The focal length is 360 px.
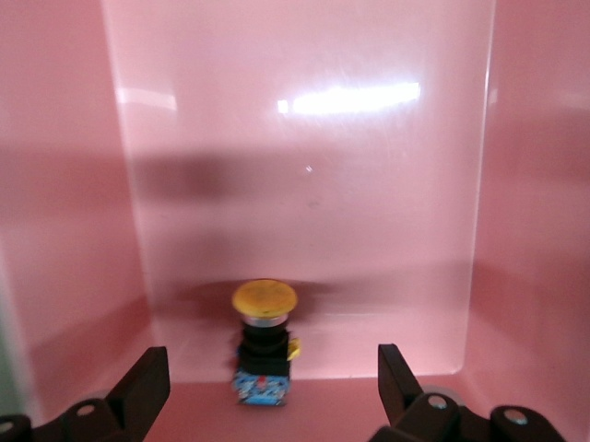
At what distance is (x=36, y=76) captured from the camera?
160 mm

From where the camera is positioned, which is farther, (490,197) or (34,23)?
(490,197)

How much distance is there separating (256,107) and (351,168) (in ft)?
0.217

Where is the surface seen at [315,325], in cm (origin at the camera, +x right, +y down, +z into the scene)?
(1.3, 7.0, 24.3)

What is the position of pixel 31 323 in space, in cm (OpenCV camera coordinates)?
(-11.7, 4.5, 15.5)

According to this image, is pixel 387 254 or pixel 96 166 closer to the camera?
pixel 96 166

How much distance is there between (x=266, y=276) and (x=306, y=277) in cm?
2.6

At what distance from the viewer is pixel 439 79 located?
0.653ft

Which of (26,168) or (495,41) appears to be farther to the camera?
(495,41)

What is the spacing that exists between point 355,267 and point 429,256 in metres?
0.048

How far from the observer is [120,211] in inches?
8.59

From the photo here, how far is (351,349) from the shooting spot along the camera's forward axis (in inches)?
9.75

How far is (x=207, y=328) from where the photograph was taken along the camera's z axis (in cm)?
24.5

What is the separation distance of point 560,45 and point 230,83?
15.7 cm

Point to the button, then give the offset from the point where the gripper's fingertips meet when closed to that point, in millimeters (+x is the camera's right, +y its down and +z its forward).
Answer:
[265, 342], offset (-9, 13, 53)

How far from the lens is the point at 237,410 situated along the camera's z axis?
0.235 metres

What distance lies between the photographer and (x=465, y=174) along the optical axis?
0.212m

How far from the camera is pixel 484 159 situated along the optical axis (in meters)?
0.204
